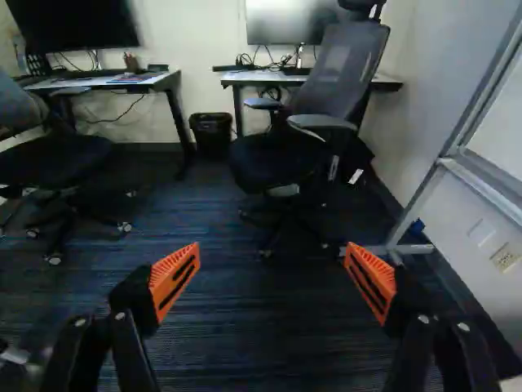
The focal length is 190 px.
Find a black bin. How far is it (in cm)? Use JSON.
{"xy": [211, 133], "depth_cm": 180.3}
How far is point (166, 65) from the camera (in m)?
1.62
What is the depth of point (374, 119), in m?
1.68
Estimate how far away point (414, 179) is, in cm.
124.3
